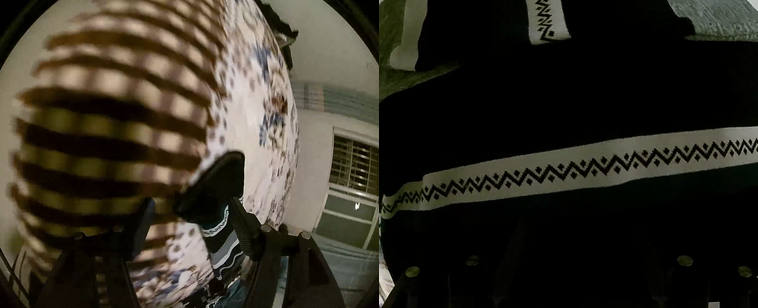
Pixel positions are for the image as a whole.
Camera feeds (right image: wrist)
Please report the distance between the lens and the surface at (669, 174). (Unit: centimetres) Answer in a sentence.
The estimated depth of the surface at (669, 174) from the camera is 11.5 centimetres.
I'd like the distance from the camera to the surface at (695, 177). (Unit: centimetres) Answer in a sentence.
The surface at (695, 177) appears at a camera distance of 11.2 centimetres.
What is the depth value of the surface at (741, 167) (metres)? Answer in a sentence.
From the lens, the surface at (741, 167) is about 0.107 metres away.
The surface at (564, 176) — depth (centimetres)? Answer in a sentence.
Relative to the camera, the surface at (564, 176) sits at a depth of 12.2 centimetres.
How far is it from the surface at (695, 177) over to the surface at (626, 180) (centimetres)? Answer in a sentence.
The distance from the surface at (695, 177) to the surface at (626, 180) is 4.3 centimetres.
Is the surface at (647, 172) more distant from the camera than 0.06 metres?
yes
